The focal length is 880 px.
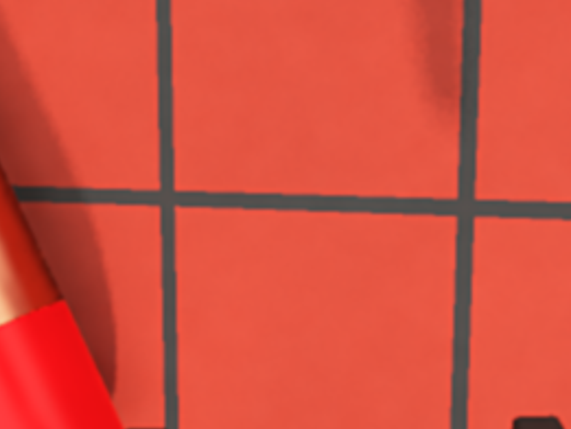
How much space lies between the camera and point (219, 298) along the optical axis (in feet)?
0.39

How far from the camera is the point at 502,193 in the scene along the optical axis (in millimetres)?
107

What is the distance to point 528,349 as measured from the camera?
0.11 meters

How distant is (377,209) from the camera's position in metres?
0.11

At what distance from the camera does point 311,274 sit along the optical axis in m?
0.12

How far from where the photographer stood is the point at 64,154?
12.4cm

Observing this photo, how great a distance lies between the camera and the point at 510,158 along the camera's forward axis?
4.19 inches

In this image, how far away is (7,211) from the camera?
0.377 ft
